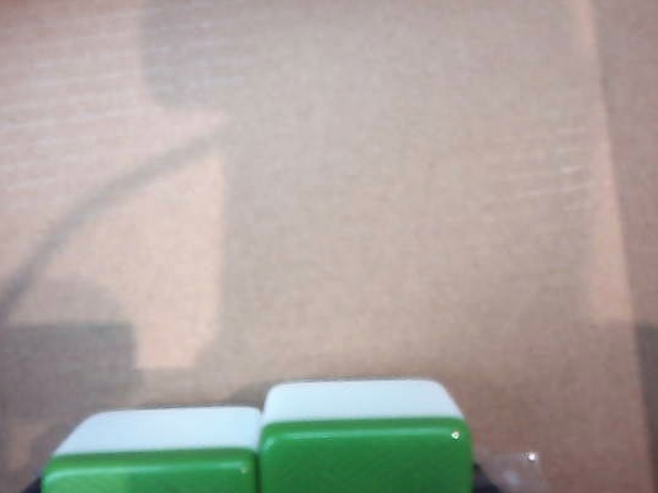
> Tell me the distance from the camera to pixel column 258, row 184.
Options: 11 cm | 6 cm | 4 cm | 18 cm
11 cm
> whats closer to the camera pixel column 244, row 435 or pixel column 101, row 180
Options: pixel column 101, row 180 | pixel column 244, row 435
pixel column 244, row 435
> Using depth, how far is pixel column 258, row 184 from pixel column 244, row 435?
Options: 2 cm | 5 cm
5 cm
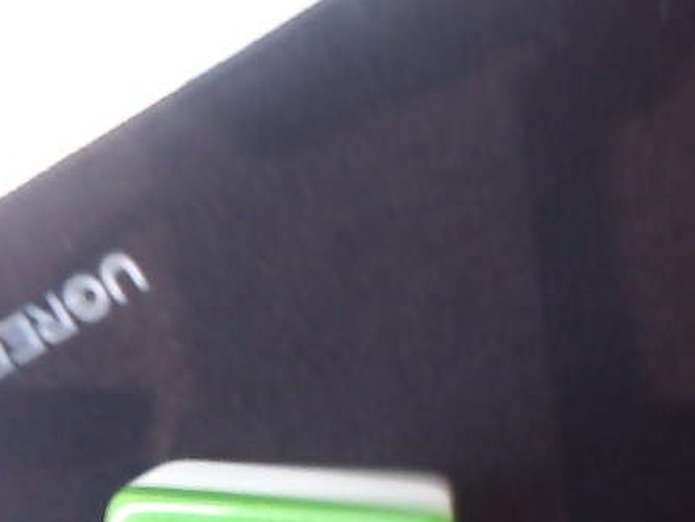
> Tell me the distance from the camera to pixel column 533, row 42.
Options: 16 cm | 11 cm
11 cm
> Using depth, how far is pixel column 602, row 353 from pixel column 358, row 458? No need to be exact.
4 cm
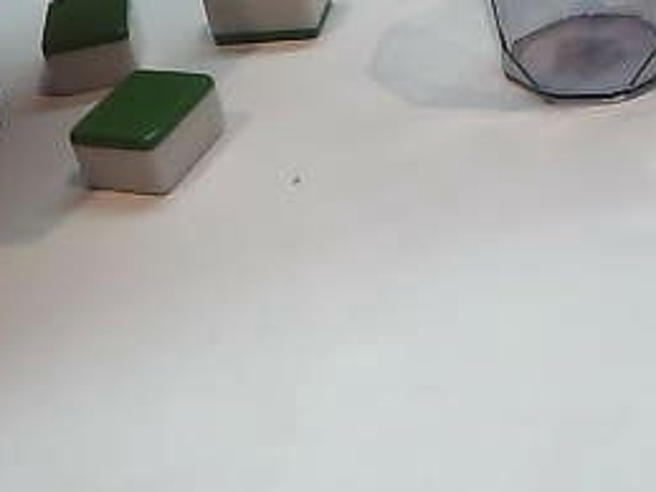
> Tell me the distance from the camera to pixel column 616, row 318.
Options: 14 cm | 30 cm | 6 cm | 64 cm
30 cm
> Using depth, how far is pixel column 485, row 409 from pixel column 616, row 199?
Options: 4 cm | 9 cm
9 cm
